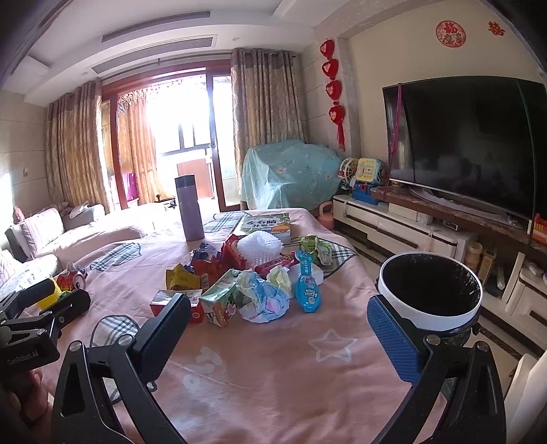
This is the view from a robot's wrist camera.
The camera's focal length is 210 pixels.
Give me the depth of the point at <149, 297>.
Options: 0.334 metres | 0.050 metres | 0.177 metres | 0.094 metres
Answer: 0.334 metres
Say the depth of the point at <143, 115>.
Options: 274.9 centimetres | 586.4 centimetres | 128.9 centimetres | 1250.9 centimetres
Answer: 274.9 centimetres
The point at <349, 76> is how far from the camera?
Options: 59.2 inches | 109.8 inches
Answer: 59.2 inches
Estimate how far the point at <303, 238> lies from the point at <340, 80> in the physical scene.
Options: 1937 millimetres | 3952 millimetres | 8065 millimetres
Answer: 1937 millimetres
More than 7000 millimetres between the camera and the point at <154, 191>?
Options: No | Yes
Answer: No
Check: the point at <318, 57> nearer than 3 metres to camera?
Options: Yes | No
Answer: Yes
